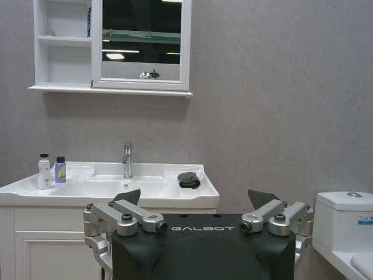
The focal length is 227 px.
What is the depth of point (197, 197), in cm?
80.8
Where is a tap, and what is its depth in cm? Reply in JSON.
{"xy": [127, 159], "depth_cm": 115.2}
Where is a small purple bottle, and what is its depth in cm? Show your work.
Location: (60, 169)
Opposite edges: (60, 156), (60, 183)
Size in pixels = 183 − 156 = 27 px
Real size ≈ 12.7 cm
Distance = focal length × real size ÷ size in pixels = 227 × 12.7 ÷ 27 = 106.8 cm
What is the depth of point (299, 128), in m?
1.272
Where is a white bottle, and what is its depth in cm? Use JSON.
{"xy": [43, 171], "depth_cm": 92.3}
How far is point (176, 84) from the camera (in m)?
1.107
